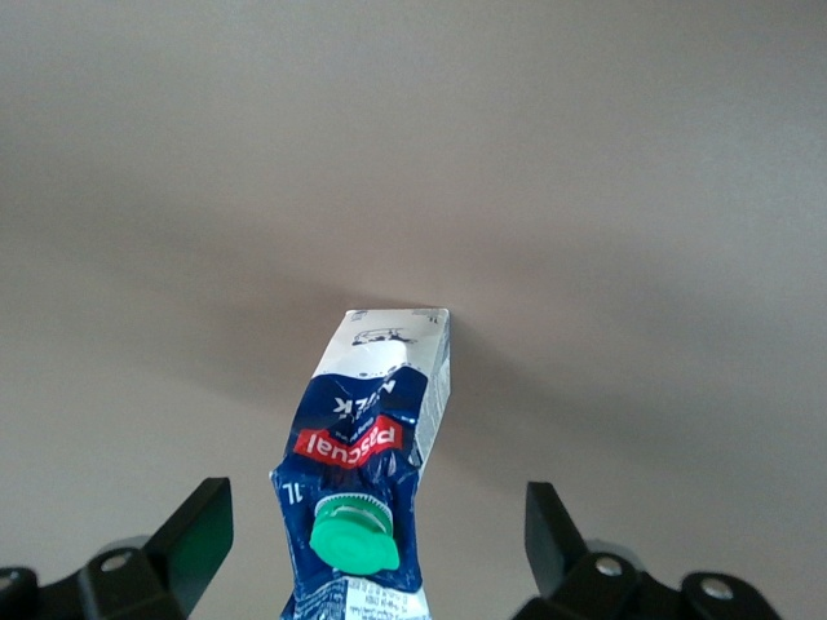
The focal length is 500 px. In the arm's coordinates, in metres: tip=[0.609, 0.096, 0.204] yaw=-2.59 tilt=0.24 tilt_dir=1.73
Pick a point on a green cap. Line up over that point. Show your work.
Green cap: pixel (352, 536)
Where the gripper would land: (411, 362)
Error right in the picture ~ -0.014 m
Error up in the picture ~ -0.029 m
Picture right, in the arm's axes = (cos(yaw), sin(yaw)) = (cos(-2.59), sin(-2.59)) = (-0.852, -0.524)
Picture up, in the arm's axes = (-sin(yaw), cos(yaw)) = (0.524, -0.852)
Move = error right * picture right + error up * picture up = -0.014 * (-0.852, -0.524) + (-0.029) * (0.524, -0.852) = (-0.003, 0.032) m
Target = tip + move = (0.609, 0.096) + (-0.003, 0.032) = (0.606, 0.128) m
Distance to move = sqrt((-0.003)**2 + 0.032**2) = 0.032 m
Lined up before the move (within 0.02 m)? 0.032 >= 0.02, so no
